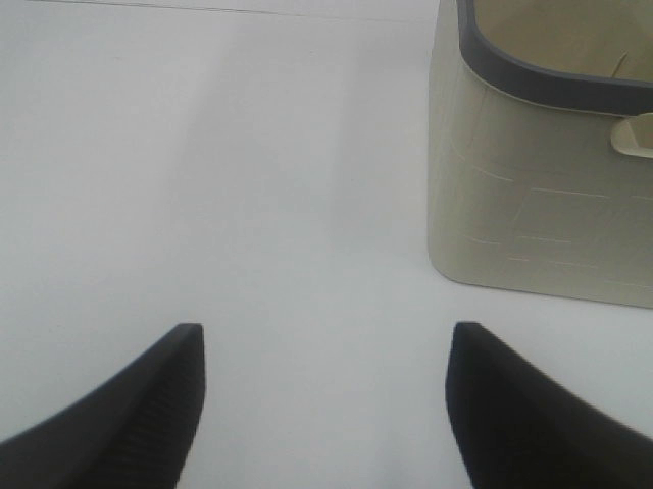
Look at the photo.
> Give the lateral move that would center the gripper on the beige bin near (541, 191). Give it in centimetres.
right: 14.1 cm
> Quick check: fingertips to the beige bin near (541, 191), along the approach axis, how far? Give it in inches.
8.3 in
